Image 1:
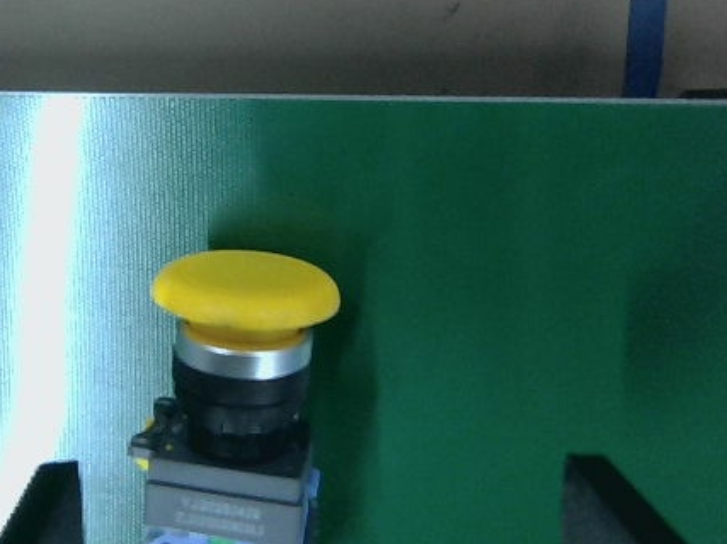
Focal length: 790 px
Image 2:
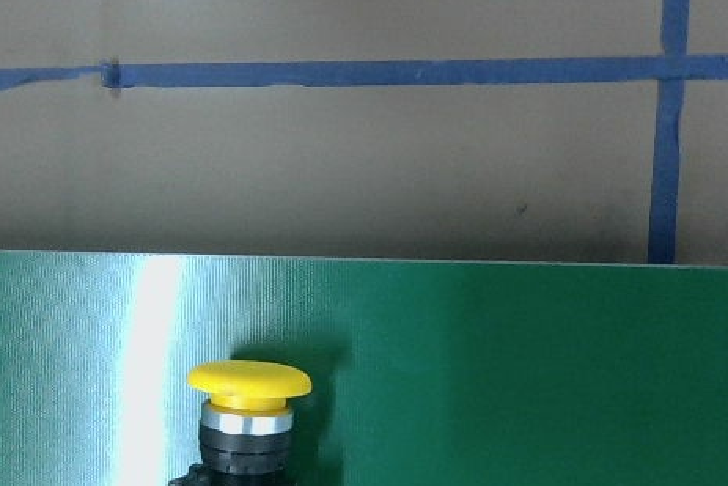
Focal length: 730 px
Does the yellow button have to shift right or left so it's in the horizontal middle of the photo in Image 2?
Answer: right
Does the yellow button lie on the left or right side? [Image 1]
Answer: left
